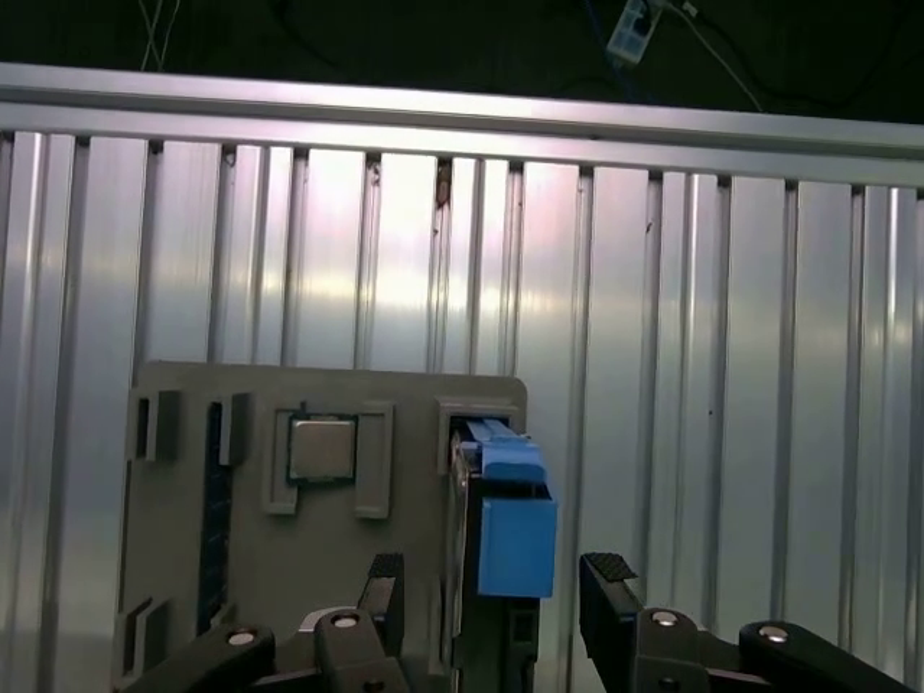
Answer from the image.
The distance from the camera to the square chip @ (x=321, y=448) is 29.5 cm.
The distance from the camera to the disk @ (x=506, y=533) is 15.5 cm.
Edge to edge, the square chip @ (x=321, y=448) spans 3.3 cm.
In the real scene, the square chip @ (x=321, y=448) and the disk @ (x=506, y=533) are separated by 16.3 cm, point to point.
